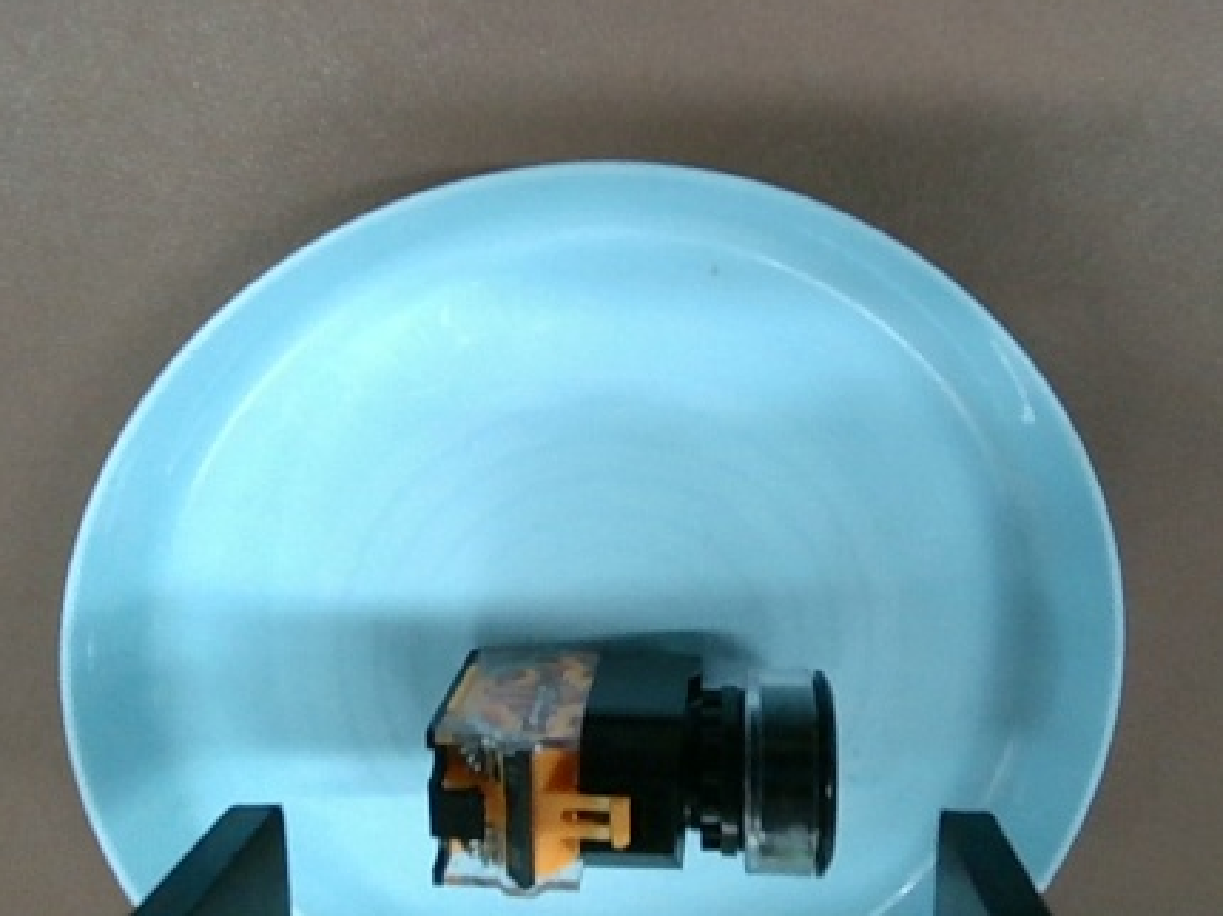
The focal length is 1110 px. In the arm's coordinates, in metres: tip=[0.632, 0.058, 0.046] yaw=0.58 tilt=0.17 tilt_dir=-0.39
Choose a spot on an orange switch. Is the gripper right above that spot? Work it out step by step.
Orange switch: pixel (629, 775)
Spot straight below the gripper: (608, 821)
Error right in the image ≈ 0.004 m
Error up in the image ≈ 0.007 m
Image right, in the arm's axes = (cos(yaw), sin(yaw)) = (cos(0.58), sin(0.58)) = (0.836, 0.548)
Image up, in the arm's axes = (-sin(yaw), cos(yaw)) = (-0.548, 0.836)
Move = error right × image right + error up × image up = 0.004 × (0.836, 0.548) + 0.007 × (-0.548, 0.836) = (0.000, 0.008) m
New position = tip + move = (0.632, 0.058) + (0.000, 0.008) = (0.632, 0.066) m
Distance to move = √(0.000² + 0.008²) = 0.008 m
Lined up (within 0.02 m)? 0.008 < 0.02, so yes
